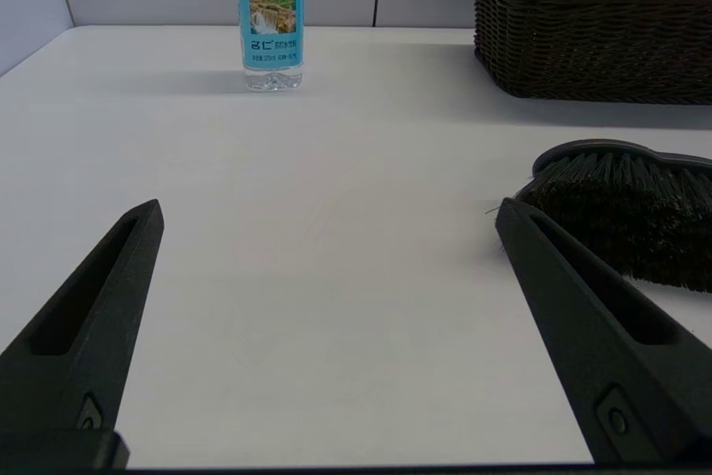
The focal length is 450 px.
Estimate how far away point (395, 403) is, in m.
0.190
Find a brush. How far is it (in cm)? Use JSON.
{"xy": [633, 213], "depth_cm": 22.5}
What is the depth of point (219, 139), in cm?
36.2
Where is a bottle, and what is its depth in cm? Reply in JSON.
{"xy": [271, 34], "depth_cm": 39.2}
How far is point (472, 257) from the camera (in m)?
0.257
